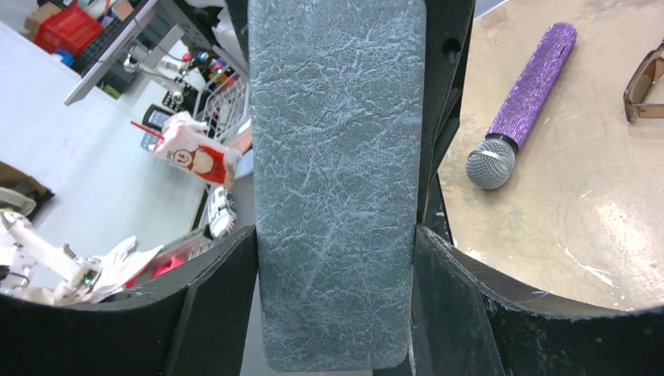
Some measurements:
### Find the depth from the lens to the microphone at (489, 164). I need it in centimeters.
37 centimeters

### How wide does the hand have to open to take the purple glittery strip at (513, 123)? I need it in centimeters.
4 centimeters

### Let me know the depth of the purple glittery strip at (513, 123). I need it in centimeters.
39 centimeters

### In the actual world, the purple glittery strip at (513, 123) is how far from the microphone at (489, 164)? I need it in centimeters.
6 centimeters

